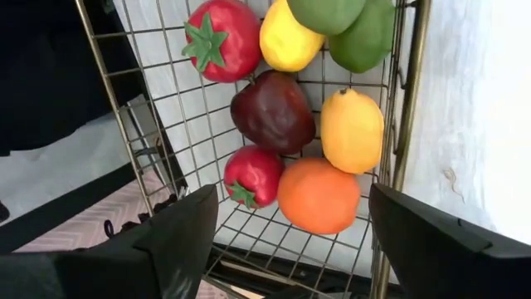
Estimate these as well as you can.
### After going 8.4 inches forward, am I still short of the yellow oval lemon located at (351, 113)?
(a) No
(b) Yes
a

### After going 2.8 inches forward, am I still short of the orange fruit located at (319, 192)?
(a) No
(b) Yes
b

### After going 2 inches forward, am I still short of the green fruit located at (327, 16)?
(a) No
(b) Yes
b

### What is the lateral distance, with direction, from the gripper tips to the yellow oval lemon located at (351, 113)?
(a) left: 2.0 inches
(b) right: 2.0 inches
b

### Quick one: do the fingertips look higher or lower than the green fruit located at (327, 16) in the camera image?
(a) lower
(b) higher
a

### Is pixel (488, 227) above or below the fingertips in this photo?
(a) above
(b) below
b

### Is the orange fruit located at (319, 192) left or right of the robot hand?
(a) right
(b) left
a

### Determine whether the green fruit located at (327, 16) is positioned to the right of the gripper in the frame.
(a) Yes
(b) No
a

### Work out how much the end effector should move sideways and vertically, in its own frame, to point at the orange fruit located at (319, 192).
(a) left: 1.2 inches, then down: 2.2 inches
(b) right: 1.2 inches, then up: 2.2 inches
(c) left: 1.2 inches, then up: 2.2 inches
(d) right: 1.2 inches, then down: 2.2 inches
d

